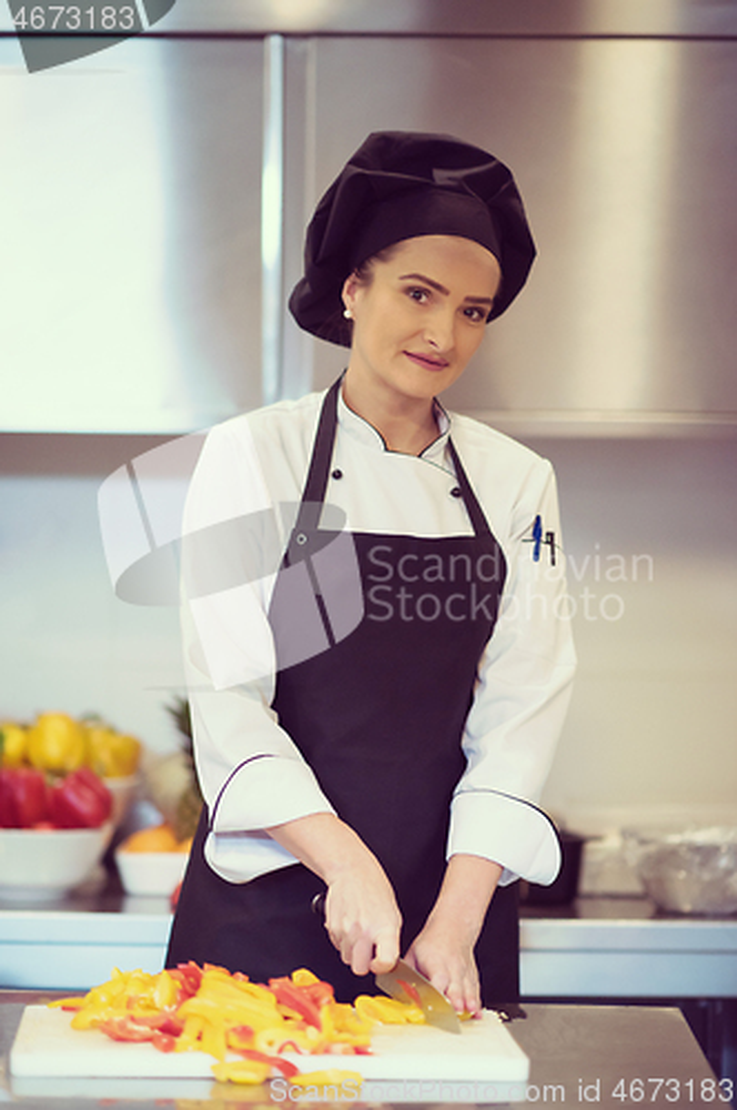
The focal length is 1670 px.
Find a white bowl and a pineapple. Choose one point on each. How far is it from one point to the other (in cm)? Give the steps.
White bowl: pixel (152, 871), depth ≈ 271.9 cm
Pineapple: pixel (176, 778), depth ≈ 287.2 cm
Difference in the image plane ≈ 13.3 cm
Depth difference = 287.2 − 271.9 = 15.3 cm
Distance = √(difference in the image plane² + depth difference²) = √(13.3² + 15.3²) = 20.3 cm
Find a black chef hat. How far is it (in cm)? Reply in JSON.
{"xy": [407, 212], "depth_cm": 205.9}
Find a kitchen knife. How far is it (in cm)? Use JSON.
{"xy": [411, 989], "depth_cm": 177.4}
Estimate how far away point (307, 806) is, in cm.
189.0
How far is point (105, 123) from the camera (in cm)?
274.0
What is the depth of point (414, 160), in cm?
209.1
